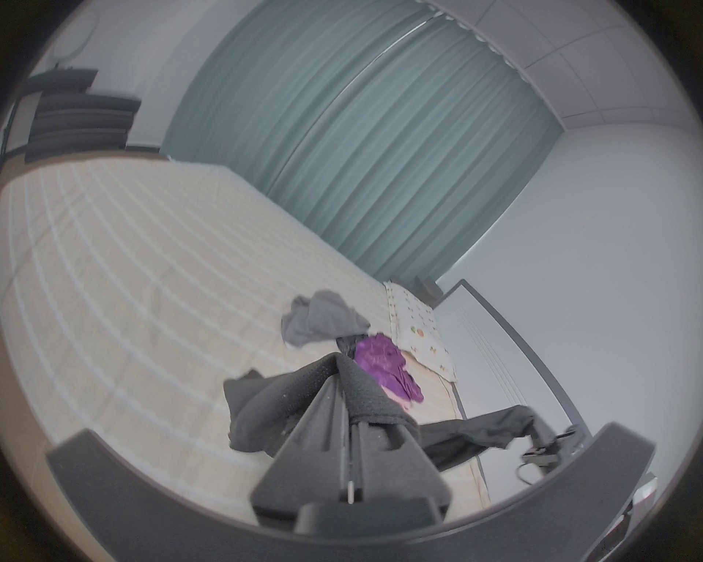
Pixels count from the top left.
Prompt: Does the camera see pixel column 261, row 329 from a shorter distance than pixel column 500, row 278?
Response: yes

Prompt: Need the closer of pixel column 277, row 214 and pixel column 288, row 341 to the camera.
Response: pixel column 288, row 341

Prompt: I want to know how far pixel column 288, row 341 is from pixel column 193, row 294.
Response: 0.262 metres

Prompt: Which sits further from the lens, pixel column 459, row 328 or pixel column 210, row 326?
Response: pixel column 459, row 328

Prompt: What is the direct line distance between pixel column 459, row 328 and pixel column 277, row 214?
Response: 1.357 metres

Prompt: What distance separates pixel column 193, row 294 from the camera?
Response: 0.368 metres

